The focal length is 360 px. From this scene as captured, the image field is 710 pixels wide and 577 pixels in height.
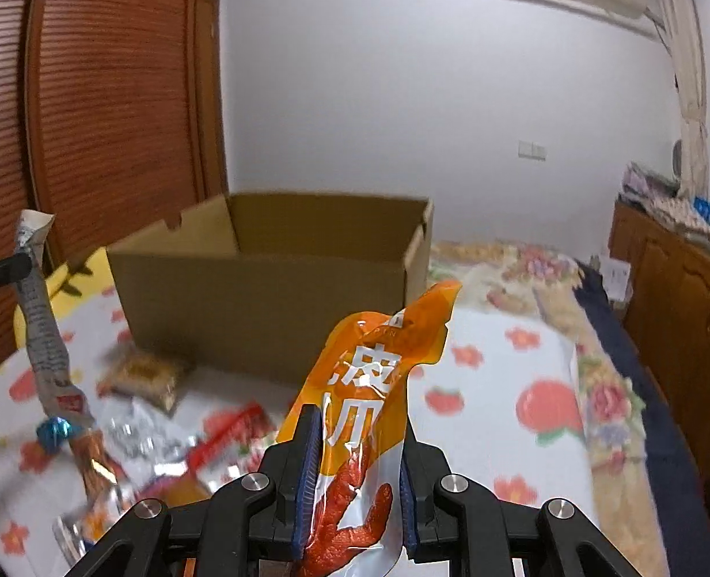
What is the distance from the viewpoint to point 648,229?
1291 millimetres

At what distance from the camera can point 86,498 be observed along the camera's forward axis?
0.172 m

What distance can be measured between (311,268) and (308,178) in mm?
2081

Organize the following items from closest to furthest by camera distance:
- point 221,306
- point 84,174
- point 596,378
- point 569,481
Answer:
point 569,481, point 221,306, point 596,378, point 84,174

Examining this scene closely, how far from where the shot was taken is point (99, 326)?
1.303ft

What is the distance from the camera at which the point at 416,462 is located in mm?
83

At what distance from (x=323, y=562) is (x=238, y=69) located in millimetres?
2530

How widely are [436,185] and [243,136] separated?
129.0cm

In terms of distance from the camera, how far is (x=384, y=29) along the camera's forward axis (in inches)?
64.73

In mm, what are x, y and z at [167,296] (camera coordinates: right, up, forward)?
(-173, -4, 296)

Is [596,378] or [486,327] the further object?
[596,378]

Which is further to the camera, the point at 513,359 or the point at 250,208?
the point at 250,208

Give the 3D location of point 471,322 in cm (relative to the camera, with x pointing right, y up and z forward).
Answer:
(13.4, -3.8, 39.3)

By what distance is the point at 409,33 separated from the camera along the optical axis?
1.624 meters

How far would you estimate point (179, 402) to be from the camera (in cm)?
27.8

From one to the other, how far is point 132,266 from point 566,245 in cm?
224.1

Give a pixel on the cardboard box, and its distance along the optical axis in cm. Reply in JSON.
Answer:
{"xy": [270, 300], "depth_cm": 26.3}

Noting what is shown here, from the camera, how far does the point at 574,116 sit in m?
1.573
